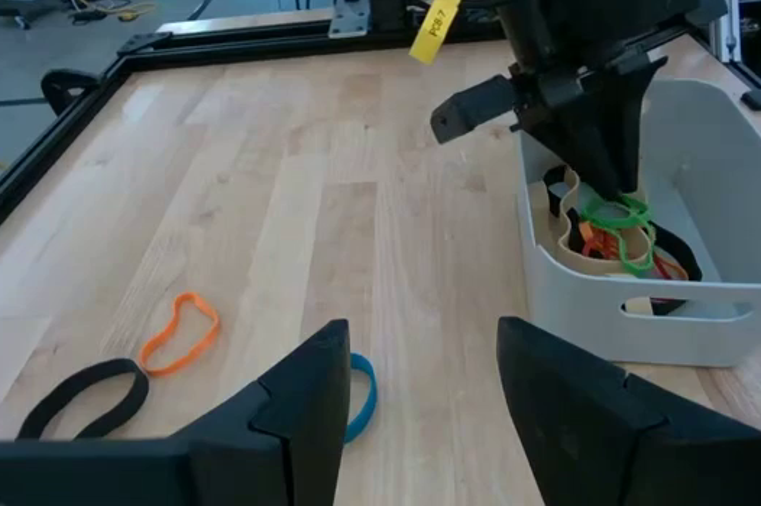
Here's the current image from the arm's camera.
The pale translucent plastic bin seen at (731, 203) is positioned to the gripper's right.
